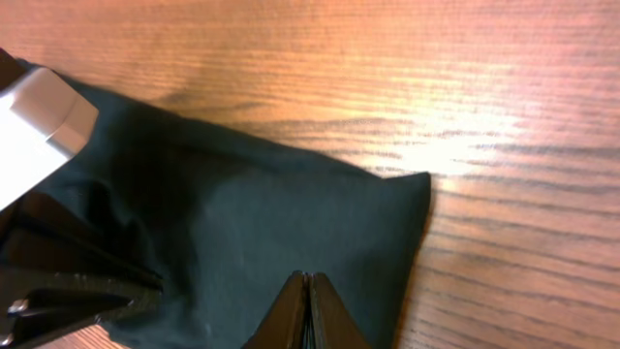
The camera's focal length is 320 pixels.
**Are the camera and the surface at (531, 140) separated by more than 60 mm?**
Yes

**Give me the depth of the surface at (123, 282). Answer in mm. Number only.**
160

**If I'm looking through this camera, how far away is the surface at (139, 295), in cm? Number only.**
17.0

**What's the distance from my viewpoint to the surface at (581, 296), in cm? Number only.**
13.7

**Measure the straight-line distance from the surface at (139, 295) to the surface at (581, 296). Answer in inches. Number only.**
8.5

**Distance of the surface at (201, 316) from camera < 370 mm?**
Yes

